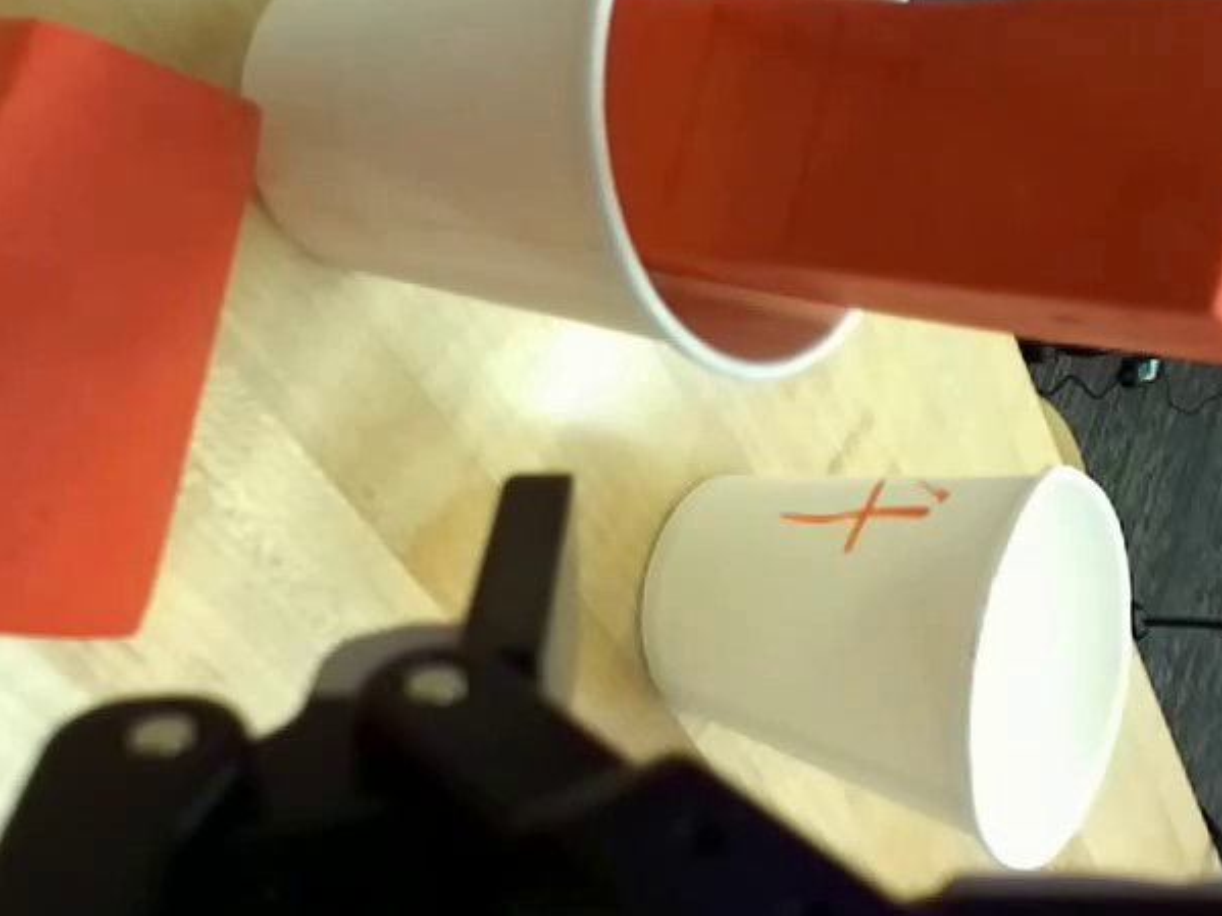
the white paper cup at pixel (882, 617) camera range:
30.0 centimetres.
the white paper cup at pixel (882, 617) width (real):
6.7 centimetres.
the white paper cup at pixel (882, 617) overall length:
10.9 centimetres.
